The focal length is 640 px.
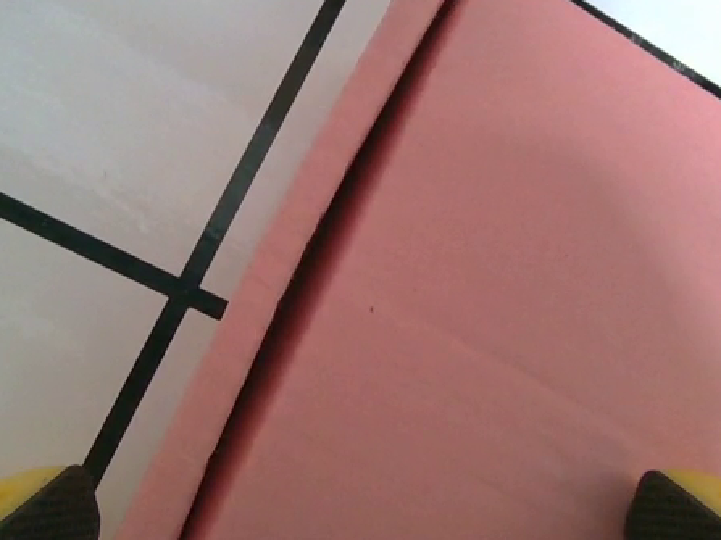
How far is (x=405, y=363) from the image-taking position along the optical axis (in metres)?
0.087

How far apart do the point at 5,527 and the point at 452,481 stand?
0.056m

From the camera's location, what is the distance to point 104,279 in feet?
0.371

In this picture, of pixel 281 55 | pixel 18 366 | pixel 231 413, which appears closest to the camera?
pixel 231 413

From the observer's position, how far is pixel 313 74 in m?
0.129

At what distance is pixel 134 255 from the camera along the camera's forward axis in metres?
0.115

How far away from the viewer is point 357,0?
0.441 feet

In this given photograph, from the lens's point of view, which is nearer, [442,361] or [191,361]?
[442,361]

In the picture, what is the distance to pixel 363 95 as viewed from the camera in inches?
3.54

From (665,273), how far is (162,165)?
88 millimetres

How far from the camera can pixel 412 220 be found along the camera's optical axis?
8.9 centimetres

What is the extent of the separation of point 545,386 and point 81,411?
77 mm

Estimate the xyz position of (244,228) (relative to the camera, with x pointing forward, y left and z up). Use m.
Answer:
(0.121, 0.022, 0.008)

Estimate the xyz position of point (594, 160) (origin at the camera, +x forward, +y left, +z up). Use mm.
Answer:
(92, -34, 16)

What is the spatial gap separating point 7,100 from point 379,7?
0.249 feet

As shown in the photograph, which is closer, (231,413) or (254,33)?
(231,413)

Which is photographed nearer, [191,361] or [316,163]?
[316,163]

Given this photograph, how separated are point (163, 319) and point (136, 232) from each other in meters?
0.017

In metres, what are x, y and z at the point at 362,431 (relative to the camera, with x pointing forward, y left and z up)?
(0.085, 0.000, -0.022)

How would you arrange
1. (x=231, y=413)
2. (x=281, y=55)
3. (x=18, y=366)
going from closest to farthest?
(x=231, y=413) → (x=18, y=366) → (x=281, y=55)

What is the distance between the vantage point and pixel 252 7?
0.420 feet

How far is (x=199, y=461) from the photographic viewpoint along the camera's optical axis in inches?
3.20

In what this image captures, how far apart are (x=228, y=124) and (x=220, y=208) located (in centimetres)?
1.7
